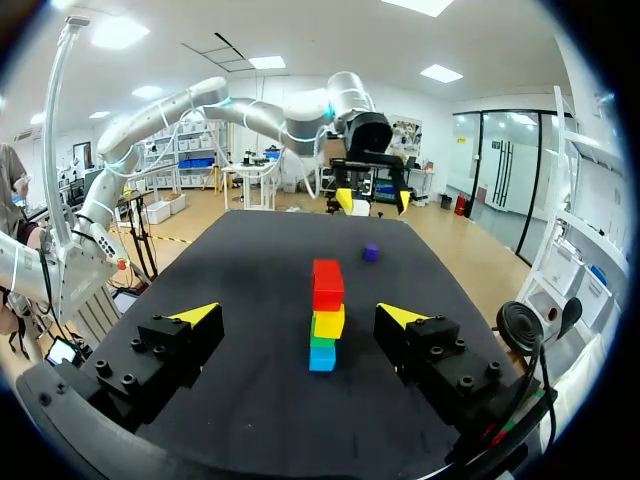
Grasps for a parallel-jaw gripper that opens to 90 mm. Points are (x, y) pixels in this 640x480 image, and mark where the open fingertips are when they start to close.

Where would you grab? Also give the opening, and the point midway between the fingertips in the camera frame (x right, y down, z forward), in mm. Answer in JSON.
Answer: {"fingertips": [[361, 251], [380, 259]], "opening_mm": 54, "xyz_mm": [157, 56, 498]}

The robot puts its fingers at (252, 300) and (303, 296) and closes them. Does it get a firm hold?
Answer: No

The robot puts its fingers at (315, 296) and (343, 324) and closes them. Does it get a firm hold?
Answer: No

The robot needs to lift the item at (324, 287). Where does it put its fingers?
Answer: [[303, 296], [347, 297]]

